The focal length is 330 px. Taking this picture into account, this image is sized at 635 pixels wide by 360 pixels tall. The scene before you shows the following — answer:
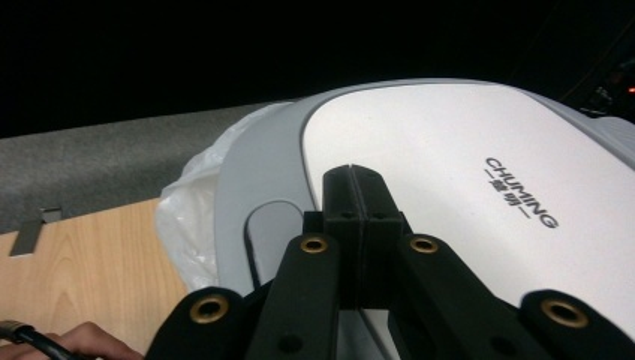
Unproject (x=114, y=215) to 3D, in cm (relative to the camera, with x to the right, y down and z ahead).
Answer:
(-24.9, 4.2, 39.9)

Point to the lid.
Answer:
(450, 164)

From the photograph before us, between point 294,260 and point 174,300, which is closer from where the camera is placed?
point 294,260

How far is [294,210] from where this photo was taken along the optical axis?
114 millimetres

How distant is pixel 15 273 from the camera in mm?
339

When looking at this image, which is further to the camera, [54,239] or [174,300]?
[54,239]

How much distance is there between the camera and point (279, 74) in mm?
1322

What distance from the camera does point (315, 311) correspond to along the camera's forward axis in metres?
0.054

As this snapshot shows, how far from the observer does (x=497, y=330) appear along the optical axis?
0.050m

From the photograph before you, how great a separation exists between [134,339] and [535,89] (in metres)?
1.393

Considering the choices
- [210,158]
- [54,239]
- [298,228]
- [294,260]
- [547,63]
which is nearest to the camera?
[294,260]

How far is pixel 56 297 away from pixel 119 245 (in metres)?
0.073

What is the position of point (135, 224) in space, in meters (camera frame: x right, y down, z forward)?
(-0.220, 0.053, 0.393)

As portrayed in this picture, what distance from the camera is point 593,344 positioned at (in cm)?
4.9

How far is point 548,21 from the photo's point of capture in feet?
3.484

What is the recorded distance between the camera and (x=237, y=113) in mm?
1519

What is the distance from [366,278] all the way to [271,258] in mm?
35

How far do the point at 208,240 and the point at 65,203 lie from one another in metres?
1.318
